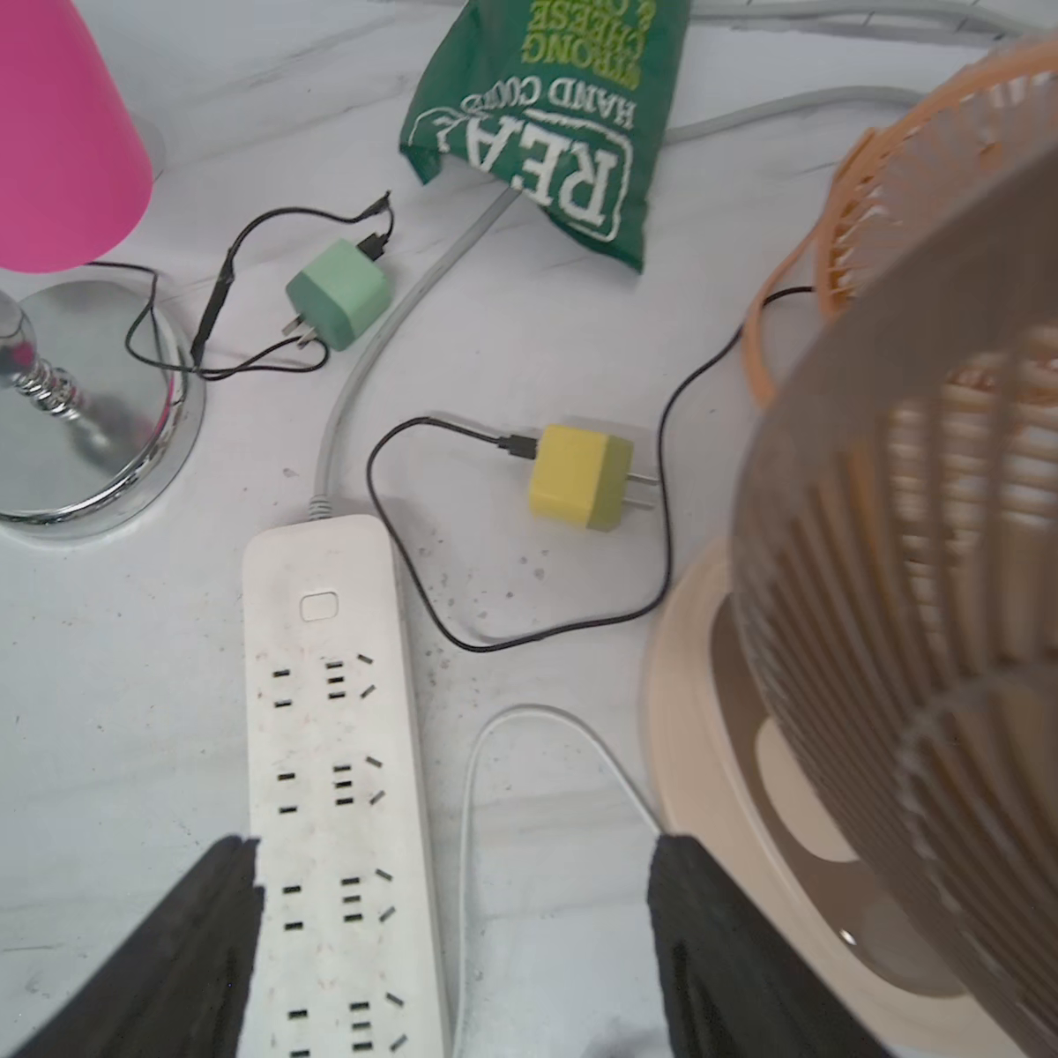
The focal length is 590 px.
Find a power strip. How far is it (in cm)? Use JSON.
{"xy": [347, 982], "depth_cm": 24.6}
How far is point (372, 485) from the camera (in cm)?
30.9
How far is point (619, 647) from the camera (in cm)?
29.3
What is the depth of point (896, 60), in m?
0.37
